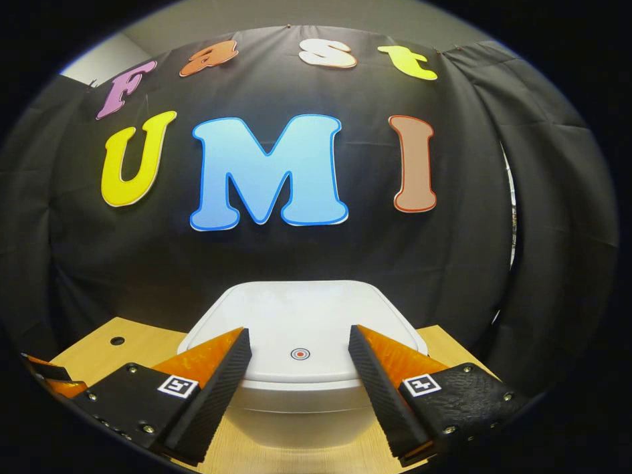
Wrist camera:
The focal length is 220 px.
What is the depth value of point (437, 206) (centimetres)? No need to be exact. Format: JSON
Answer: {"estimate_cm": 50}
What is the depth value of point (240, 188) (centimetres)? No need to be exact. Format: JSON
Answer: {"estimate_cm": 41}
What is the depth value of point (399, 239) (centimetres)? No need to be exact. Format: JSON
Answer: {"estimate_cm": 50}
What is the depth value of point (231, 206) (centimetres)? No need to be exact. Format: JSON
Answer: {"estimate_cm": 42}
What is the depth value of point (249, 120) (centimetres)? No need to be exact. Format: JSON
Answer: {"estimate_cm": 41}
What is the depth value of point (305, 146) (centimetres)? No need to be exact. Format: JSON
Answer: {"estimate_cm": 42}
